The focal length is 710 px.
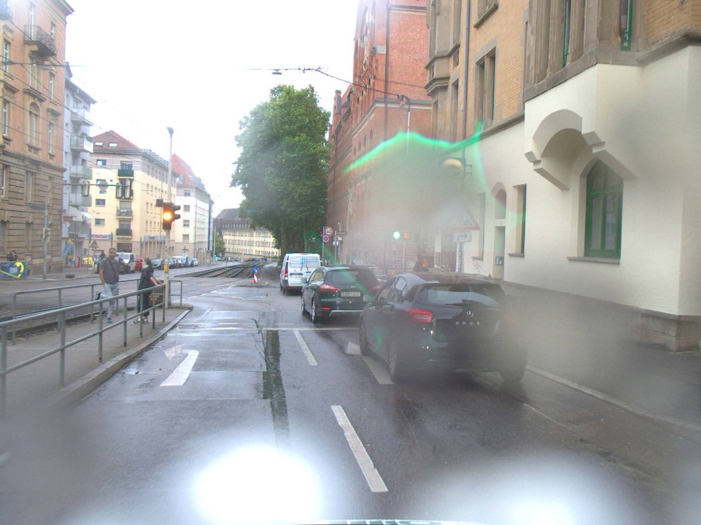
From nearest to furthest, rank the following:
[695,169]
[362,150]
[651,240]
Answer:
[695,169], [651,240], [362,150]

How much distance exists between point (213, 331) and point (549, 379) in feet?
28.7

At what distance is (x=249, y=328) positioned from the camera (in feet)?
54.5

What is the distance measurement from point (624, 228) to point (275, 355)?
6726 mm

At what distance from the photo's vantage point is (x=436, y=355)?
28.3 feet

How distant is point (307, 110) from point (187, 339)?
64.6m

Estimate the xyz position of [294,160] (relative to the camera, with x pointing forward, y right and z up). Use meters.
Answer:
(75.83, -6.06, 10.40)

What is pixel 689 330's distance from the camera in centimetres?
1099

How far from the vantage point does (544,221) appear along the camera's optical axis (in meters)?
16.7

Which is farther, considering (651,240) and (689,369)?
(651,240)

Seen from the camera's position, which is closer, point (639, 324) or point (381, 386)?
point (381, 386)

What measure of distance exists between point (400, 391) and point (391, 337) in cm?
104

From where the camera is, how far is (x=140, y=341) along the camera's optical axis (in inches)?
530

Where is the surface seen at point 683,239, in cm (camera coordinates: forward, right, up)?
(1109, 522, 35)

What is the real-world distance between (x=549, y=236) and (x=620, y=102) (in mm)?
4907

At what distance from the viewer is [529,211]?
17.7 metres

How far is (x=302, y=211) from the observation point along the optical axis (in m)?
71.7

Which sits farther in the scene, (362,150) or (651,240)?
(362,150)

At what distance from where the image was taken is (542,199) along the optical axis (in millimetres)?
16916

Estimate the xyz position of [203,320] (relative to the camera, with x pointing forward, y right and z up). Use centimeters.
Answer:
(1884, -392, -147)

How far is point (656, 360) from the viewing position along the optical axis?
10.2 metres

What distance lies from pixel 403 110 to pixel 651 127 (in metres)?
37.8

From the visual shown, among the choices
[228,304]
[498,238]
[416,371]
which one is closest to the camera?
[416,371]
